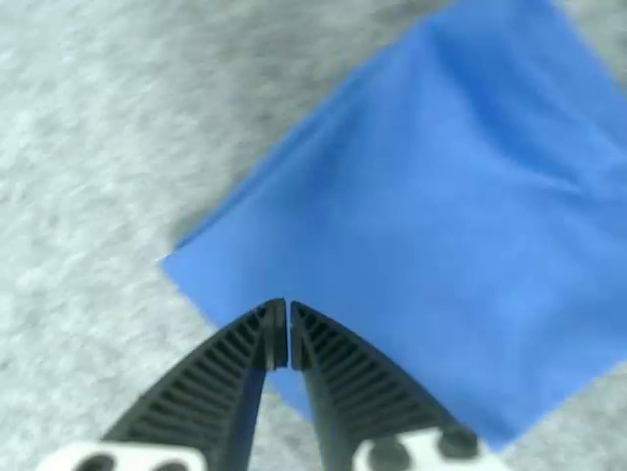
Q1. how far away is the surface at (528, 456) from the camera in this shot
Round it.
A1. 21 cm

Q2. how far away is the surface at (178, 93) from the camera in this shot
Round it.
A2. 19 cm

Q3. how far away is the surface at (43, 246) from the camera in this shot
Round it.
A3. 20 cm

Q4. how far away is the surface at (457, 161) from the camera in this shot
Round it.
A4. 18 cm

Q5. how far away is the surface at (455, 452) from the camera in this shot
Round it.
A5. 7 cm

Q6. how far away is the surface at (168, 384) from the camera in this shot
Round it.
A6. 9 cm

